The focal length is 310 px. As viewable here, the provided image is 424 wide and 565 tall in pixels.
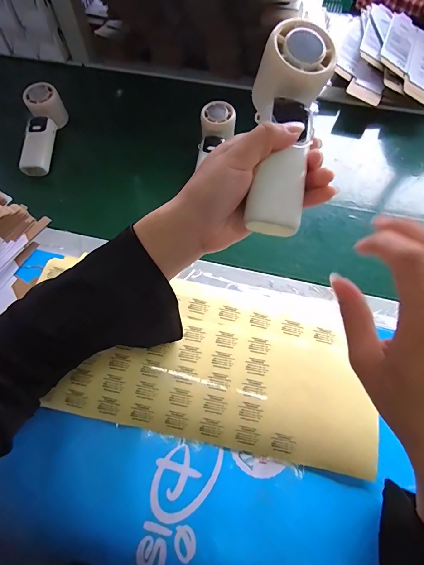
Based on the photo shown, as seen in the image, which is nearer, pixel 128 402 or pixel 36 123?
pixel 128 402

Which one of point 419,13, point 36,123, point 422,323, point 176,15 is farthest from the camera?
point 419,13

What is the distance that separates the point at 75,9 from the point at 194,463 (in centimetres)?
80.6

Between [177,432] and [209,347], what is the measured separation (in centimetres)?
9.2

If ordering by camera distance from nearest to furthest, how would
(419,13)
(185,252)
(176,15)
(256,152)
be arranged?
(256,152)
(185,252)
(176,15)
(419,13)

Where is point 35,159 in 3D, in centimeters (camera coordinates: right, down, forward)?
(-28.6, -19.9, 50.1)

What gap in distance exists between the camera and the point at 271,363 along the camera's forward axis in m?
0.33

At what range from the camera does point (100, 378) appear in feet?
1.10

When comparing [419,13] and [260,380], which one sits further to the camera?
[419,13]

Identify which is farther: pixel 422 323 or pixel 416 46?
pixel 416 46

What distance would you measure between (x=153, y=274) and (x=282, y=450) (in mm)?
217

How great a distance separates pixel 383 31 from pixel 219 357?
727 millimetres

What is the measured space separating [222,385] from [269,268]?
18.7cm

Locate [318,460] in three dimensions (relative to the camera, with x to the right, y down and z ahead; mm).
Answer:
(104, 175, 304)

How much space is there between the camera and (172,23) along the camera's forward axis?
23.75 inches

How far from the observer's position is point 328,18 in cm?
69.6

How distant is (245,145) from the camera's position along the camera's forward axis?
214mm

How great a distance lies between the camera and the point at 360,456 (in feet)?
0.97

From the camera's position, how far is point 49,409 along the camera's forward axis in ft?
1.09

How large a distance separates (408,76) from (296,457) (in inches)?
26.15

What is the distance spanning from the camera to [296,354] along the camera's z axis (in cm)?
33.7

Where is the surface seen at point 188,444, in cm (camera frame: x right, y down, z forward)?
(-2.4, 16.7, 31.8)

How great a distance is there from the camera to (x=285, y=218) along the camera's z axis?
0.740 ft
